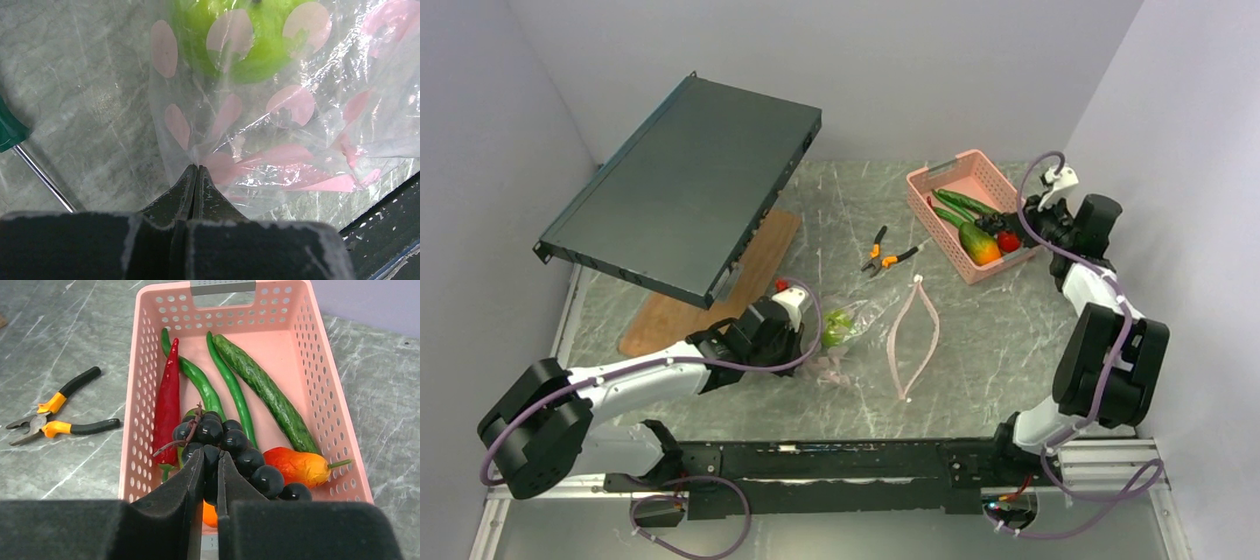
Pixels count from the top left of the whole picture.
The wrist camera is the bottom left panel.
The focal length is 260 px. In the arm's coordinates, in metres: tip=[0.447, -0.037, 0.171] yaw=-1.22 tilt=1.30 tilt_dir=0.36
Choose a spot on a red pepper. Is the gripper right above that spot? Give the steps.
Red pepper: pixel (168, 400)
Going straight down, the gripper lands at: (222, 499)
Offset right in the image ≈ -0.063 m
Offset up in the image ≈ 0.109 m
Image right, in the arm's axes = (cos(yaw), sin(yaw)) = (cos(-1.22), sin(-1.22)) = (0.344, -0.939)
Image up, in the arm's axes = (-sin(yaw), cos(yaw)) = (0.939, 0.344)
Move = offset right × image right + offset up × image up = -0.063 × (0.344, -0.939) + 0.109 × (0.939, 0.344) = (0.081, 0.097) m
Target = tip + move = (0.447, -0.037) + (0.081, 0.097) = (0.528, 0.060) m
Distance to move = √(0.081² + 0.097²) = 0.126 m
Lined up (within 0.02 m)? 0.126 ≥ 0.02, so no
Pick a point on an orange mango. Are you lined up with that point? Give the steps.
Orange mango: pixel (296, 466)
Going straight down, the gripper lands at: (222, 499)
Offset right in the image ≈ 0.070 m
Offset up in the image ≈ 0.018 m
Image right, in the arm's axes = (cos(yaw), sin(yaw)) = (cos(-1.22), sin(-1.22)) = (0.344, -0.939)
Image up, in the arm's axes = (-sin(yaw), cos(yaw)) = (0.939, 0.344)
Move = offset right × image right + offset up × image up = 0.070 × (0.344, -0.939) + 0.018 × (0.939, 0.344) = (0.041, -0.060) m
Target = tip + move = (0.447, -0.037) + (0.041, -0.060) = (0.488, -0.097) m
Distance to move = √(0.041² + (-0.060)²) = 0.073 m
Lined up (within 0.02 m)? 0.073 ≥ 0.02, so no
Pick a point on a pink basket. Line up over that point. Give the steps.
Pink basket: pixel (318, 371)
Going straight down, the gripper lands at: (222, 499)
Offset right in the image ≈ 0.109 m
Offset up in the image ≈ 0.130 m
Image right, in the arm's axes = (cos(yaw), sin(yaw)) = (cos(-1.22), sin(-1.22)) = (0.344, -0.939)
Image up, in the arm's axes = (-sin(yaw), cos(yaw)) = (0.939, 0.344)
Move = offset right × image right + offset up × image up = 0.109 × (0.344, -0.939) + 0.130 × (0.939, 0.344) = (0.160, -0.058) m
Target = tip + move = (0.447, -0.037) + (0.160, -0.058) = (0.607, -0.095) m
Distance to move = √(0.160² + (-0.058)²) = 0.170 m
Lined up before moving (within 0.02 m)? 0.170 ≥ 0.02, so no
